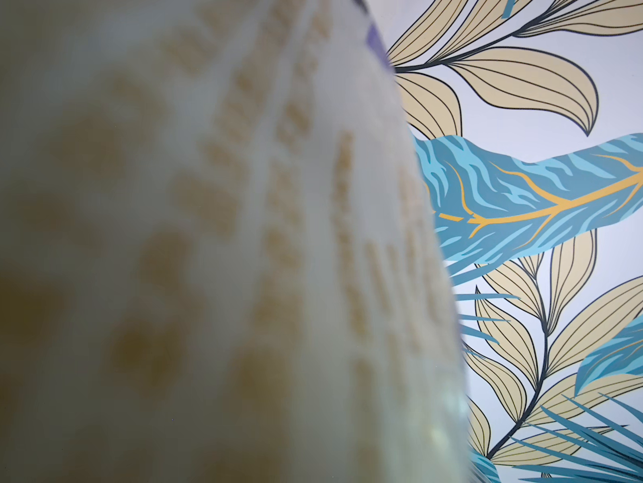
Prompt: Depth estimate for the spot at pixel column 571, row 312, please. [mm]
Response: Roughly 527 millimeters.

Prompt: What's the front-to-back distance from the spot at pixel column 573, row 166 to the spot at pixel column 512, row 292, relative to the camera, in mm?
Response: My estimate is 100 millimeters.

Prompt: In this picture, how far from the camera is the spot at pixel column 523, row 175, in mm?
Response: The spot at pixel column 523, row 175 sits about 484 millimeters away.

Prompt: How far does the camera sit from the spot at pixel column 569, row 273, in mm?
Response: The depth is 508 millimeters.

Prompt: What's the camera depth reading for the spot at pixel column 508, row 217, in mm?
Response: It's about 514 millimeters away.

